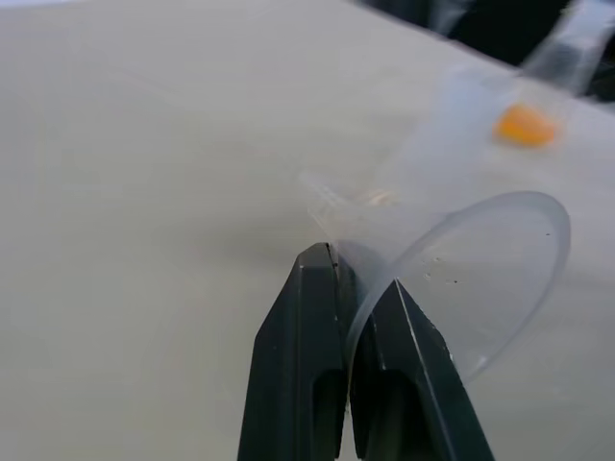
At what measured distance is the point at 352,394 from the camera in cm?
6.5

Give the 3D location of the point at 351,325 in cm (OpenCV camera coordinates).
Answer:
(0.8, 1.6, 6.6)

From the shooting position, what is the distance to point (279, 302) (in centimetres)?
7.0

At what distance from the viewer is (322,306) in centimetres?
6.5

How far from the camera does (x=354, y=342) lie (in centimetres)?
6.4

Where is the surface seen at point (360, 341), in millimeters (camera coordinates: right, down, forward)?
(9, 19, 64)

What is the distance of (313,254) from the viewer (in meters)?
0.083

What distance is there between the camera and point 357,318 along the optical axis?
0.066 meters

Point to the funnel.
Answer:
(462,279)

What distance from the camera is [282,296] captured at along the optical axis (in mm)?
71

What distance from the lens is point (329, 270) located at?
0.246 ft
